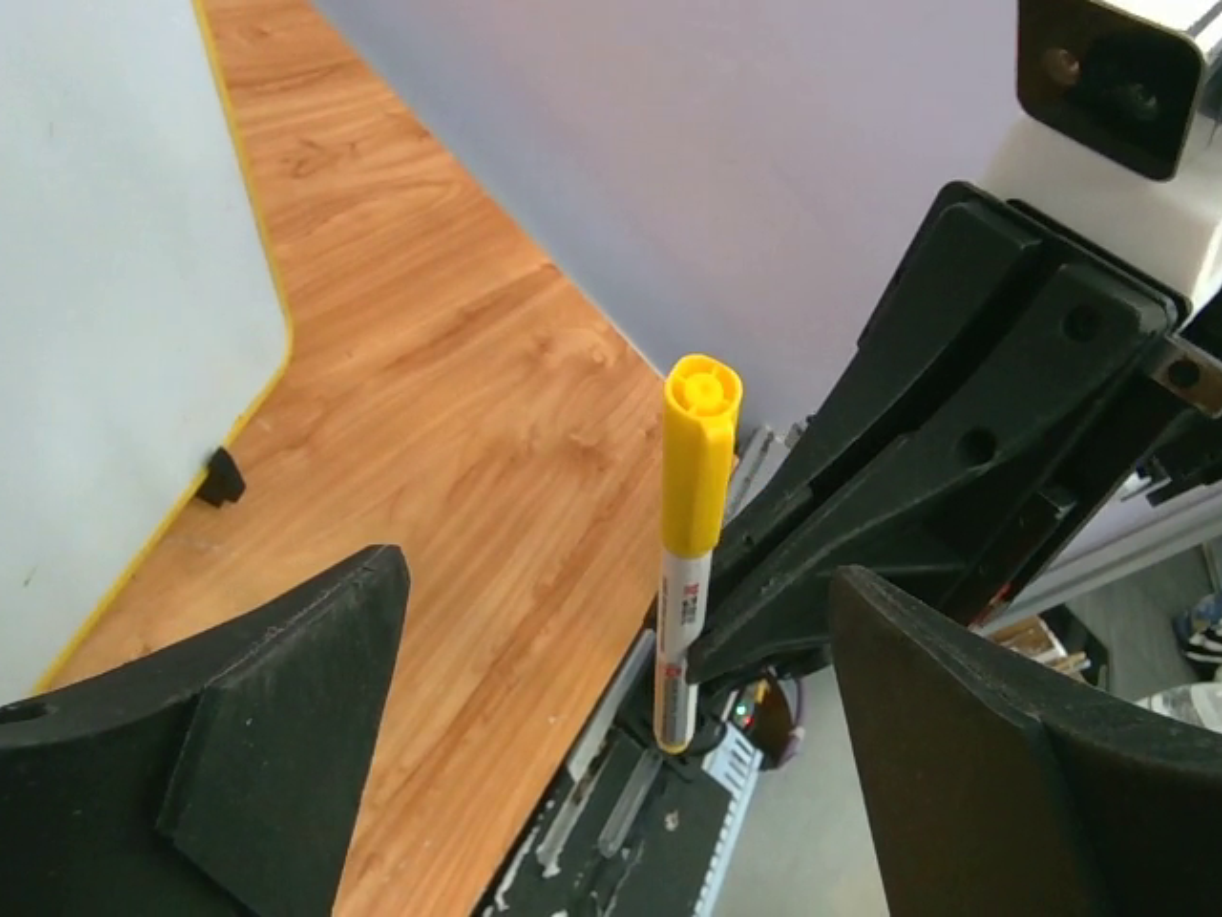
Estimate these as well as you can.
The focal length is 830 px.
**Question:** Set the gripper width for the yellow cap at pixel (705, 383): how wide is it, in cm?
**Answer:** I'd estimate 1.1 cm.

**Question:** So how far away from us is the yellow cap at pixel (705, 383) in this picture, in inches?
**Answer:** The depth is 5.1 in.

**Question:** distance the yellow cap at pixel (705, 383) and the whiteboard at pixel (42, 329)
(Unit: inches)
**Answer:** My estimate is 11.5 in.

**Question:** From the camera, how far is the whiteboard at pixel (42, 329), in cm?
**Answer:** 30.7 cm or so.

